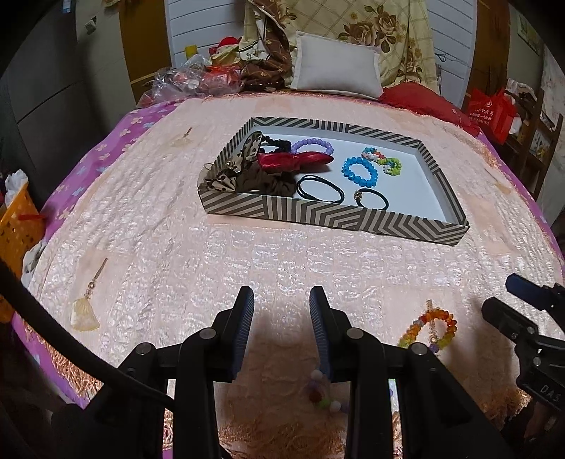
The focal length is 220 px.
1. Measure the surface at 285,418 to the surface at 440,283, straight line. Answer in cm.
The 3D distance between the surface at 285,418 and the surface at 440,283 comes to 20.2 centimetres.
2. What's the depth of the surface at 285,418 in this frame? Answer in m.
From the lens, the surface at 285,418 is about 0.121 metres away.
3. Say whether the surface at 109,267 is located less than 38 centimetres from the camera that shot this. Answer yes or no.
Yes.
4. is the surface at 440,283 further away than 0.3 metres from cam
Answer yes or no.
No.
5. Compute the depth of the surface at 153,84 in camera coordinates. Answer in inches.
The estimated depth of the surface at 153,84 from the camera is 22.7 inches.
